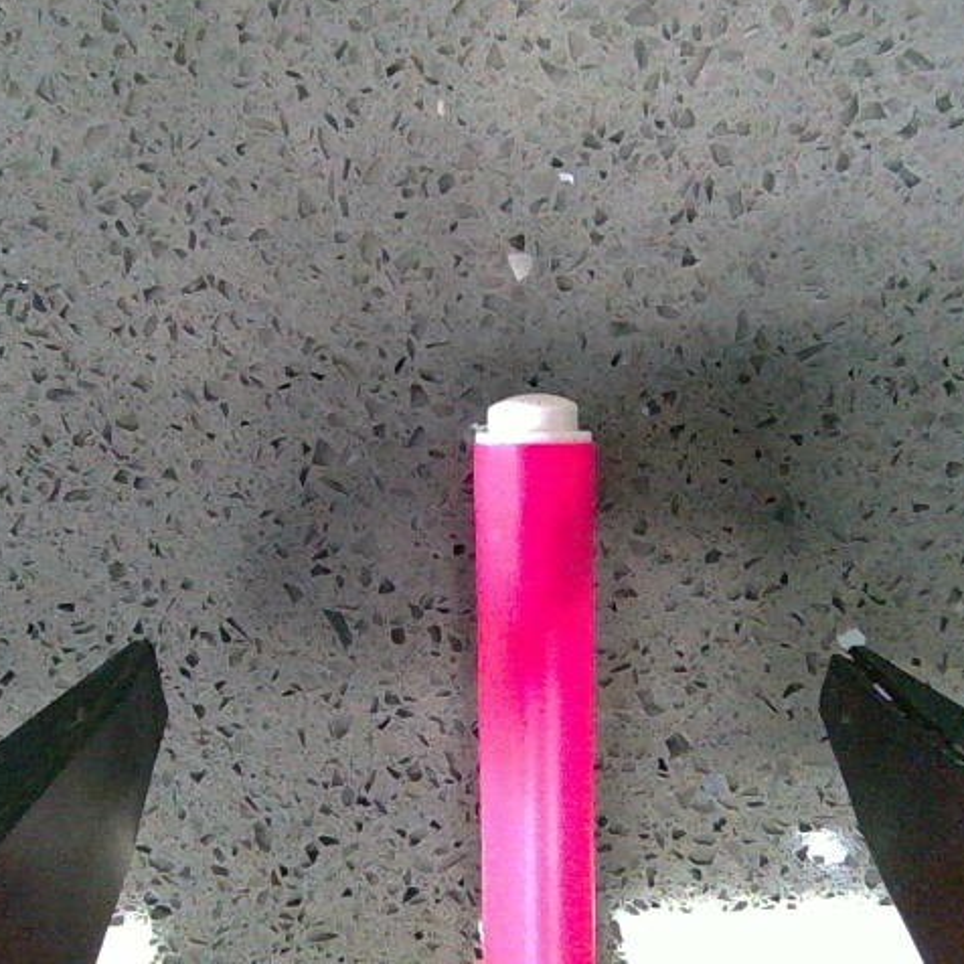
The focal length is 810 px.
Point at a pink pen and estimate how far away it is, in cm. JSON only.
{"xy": [535, 462], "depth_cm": 9.8}
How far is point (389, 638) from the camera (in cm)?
11.4
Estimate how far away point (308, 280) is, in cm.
11.1
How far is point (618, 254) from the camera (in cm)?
10.8
